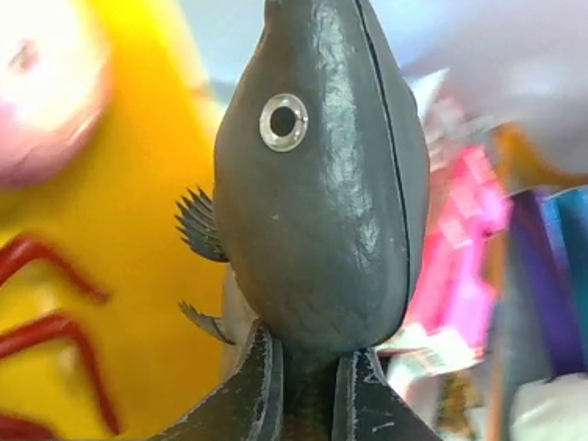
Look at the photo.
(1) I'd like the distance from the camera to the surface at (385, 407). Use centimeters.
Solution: 9.2
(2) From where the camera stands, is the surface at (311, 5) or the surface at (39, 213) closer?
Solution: surface at (311, 5)
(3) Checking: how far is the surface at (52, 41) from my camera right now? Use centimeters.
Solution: 19.8
